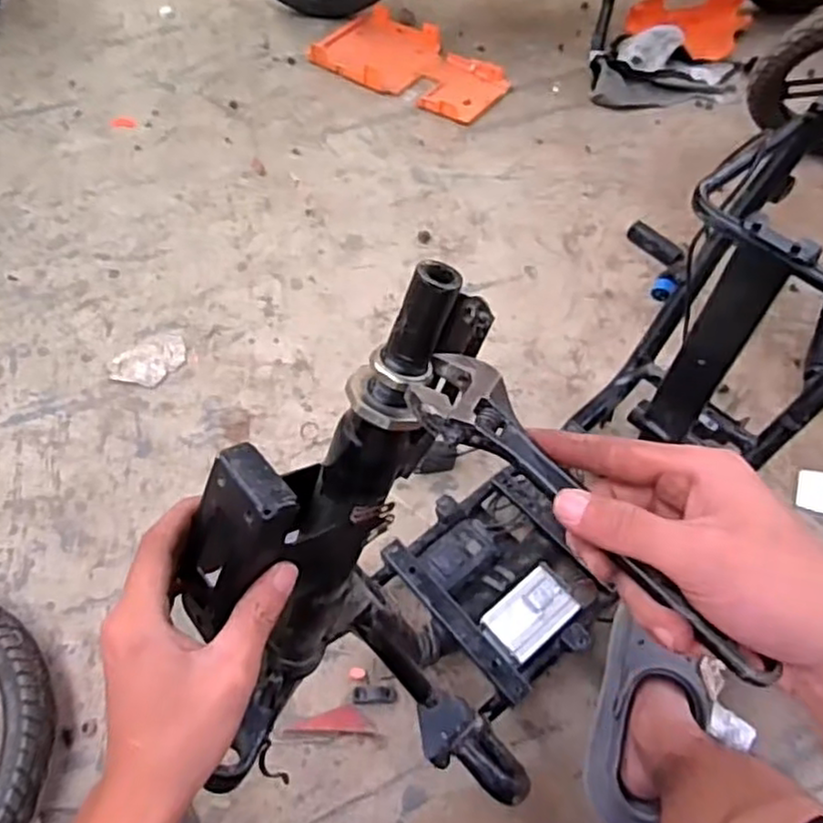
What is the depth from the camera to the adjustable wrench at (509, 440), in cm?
31.0
